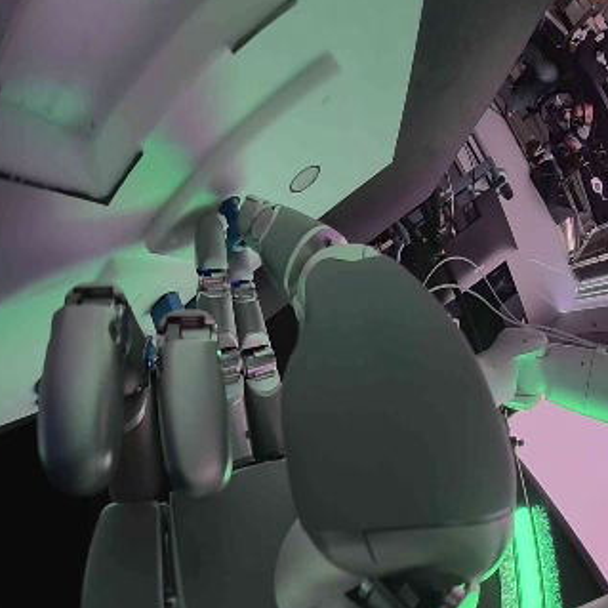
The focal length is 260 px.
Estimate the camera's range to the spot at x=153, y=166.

8.2 cm

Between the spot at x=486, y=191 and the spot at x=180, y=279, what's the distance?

167.9 cm

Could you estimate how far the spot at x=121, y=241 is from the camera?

10.1 cm

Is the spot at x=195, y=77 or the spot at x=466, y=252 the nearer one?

The spot at x=195, y=77

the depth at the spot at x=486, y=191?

124.6 cm

